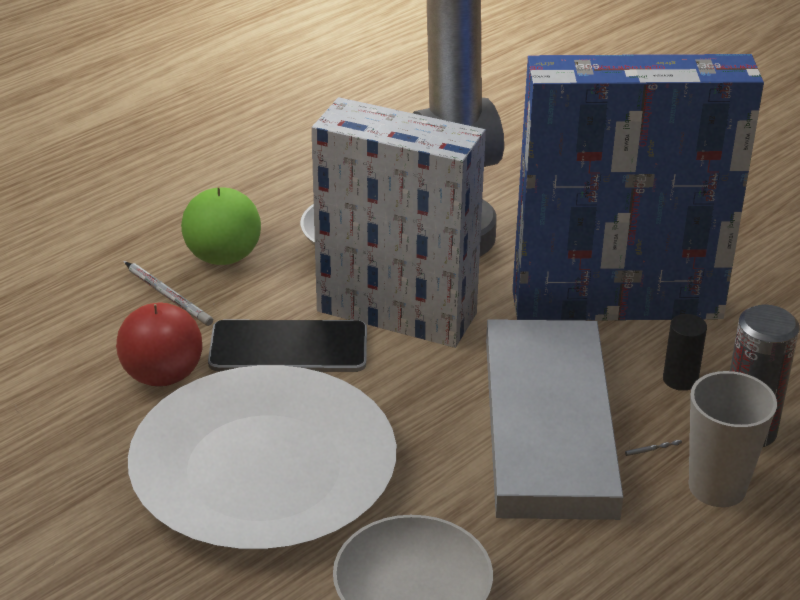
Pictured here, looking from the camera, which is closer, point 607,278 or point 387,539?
point 387,539

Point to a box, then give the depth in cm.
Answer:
(632, 184), 149.6 cm

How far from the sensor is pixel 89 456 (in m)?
1.429

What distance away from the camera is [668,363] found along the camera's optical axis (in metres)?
1.502

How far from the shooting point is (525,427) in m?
1.422

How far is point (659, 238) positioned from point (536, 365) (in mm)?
181

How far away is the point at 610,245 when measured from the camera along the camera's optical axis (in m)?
1.538

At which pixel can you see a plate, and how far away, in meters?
[262, 456], 1.425 meters

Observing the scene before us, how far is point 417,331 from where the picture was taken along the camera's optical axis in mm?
1565

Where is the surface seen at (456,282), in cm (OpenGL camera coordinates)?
(5.5, 1.7, -150.9)

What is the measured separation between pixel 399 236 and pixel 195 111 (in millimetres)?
518

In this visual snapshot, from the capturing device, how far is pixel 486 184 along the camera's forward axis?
1.798 m

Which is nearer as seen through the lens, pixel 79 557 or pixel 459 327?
pixel 79 557

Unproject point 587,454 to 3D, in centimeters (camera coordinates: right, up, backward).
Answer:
(16.8, -13.8, -139.4)

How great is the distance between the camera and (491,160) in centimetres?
162.4

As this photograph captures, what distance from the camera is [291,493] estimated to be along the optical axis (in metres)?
1.387

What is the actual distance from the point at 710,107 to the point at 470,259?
0.273 metres

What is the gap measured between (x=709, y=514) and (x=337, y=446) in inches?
13.42
